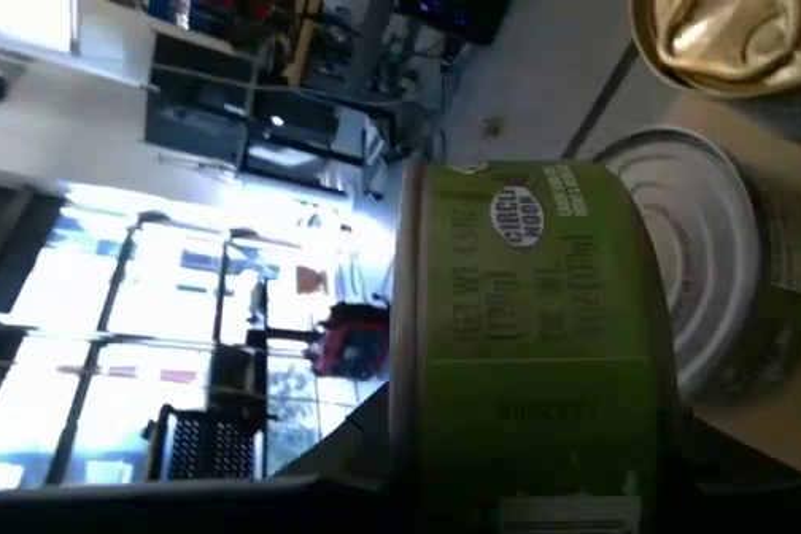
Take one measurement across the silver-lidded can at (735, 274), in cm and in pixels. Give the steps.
Physical size ≈ 8.0 cm
Edge pixels: (684, 131), (775, 385)
Size in pixels = √((775 − 684)² + (385 − 131)²) = 270 px
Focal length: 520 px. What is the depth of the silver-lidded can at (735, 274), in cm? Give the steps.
Distance from the camera = focal length × physical size / size in pixels = 520 × 8.0 / 270 = 15.4 cm
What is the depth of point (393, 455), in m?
0.06
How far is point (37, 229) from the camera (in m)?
3.78
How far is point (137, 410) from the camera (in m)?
3.29
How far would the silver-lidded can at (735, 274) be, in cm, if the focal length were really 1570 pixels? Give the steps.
Distance from the camera = focal length × physical size / size in pixels = 1570 × 8.0 / 270 = 46.5 cm
